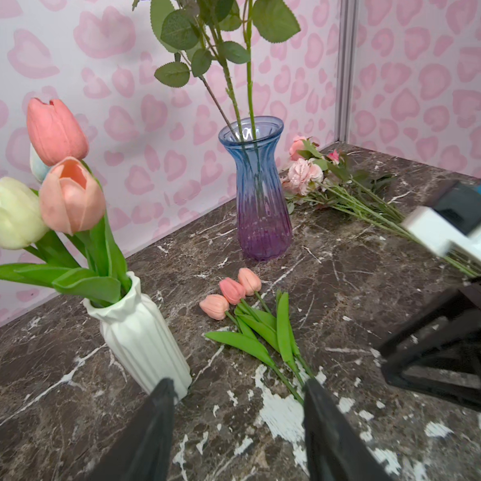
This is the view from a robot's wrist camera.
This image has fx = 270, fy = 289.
> Locate the white vase in 3D relative to the camera. Output x, y, z in centimeters, where the axes are x right, y up, z backward.
(-9.9, -8.3, -26.0)
